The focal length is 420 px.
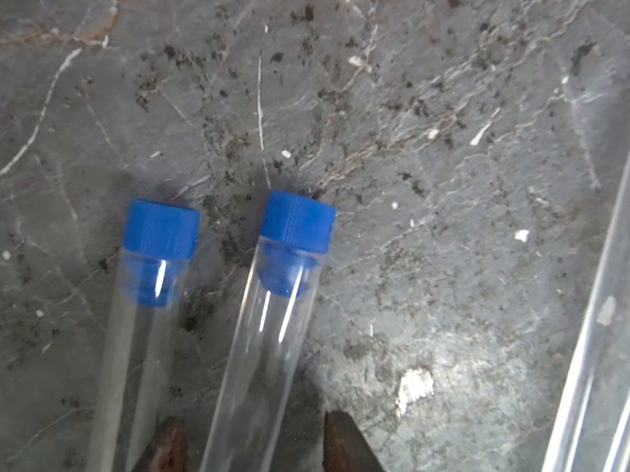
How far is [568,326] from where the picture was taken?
0.120 metres

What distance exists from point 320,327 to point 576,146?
0.079 meters

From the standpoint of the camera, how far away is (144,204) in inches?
3.50

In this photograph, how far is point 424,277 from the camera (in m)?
0.111

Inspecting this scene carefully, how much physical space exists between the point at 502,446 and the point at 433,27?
0.100m

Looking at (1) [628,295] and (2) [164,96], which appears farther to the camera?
(1) [628,295]

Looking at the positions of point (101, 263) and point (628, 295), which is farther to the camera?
point (628, 295)

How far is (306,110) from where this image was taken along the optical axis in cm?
10.2

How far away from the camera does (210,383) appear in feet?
0.332

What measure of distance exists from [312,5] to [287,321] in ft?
0.237

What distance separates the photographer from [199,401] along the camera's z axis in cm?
10.1

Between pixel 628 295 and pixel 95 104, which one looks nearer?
pixel 95 104

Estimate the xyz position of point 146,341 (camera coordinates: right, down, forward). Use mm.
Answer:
(-40, 23, 97)

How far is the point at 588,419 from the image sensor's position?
0.123 m

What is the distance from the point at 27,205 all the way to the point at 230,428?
69 millimetres

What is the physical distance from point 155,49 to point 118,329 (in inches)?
2.47

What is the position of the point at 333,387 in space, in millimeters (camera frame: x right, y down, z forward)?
(4, 34, 108)

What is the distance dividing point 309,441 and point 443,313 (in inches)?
1.75

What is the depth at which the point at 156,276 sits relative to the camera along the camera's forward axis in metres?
0.092

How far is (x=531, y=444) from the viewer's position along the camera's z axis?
12.0cm

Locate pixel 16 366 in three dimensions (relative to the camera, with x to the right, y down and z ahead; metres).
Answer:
(-0.070, 0.029, 0.091)
